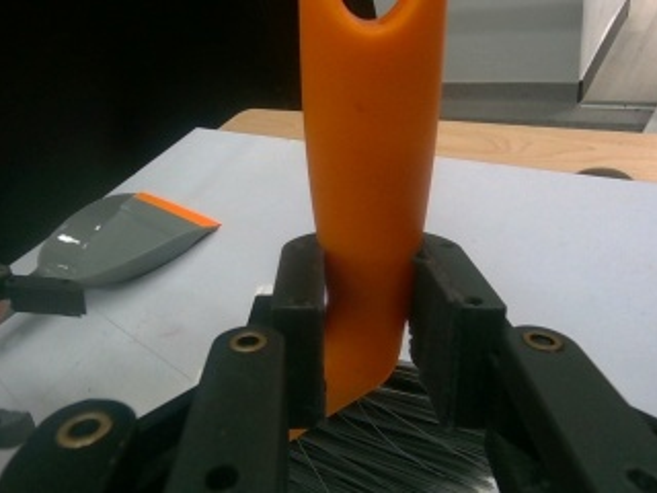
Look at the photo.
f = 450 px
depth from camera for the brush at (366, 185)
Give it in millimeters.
84 millimeters
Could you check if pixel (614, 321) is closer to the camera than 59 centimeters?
Yes
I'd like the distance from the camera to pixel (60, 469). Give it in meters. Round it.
0.05 meters
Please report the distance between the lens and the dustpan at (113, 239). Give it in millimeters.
513 millimeters
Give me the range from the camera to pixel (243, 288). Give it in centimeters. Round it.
38 centimeters
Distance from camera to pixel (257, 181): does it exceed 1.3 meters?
No
